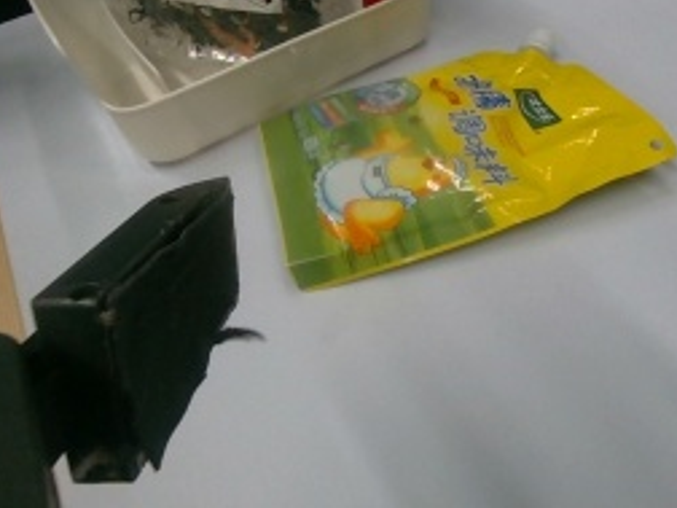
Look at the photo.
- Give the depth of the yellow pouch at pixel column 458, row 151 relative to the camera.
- 30.9 cm.
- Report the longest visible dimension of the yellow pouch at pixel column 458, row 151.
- 20.0 cm.
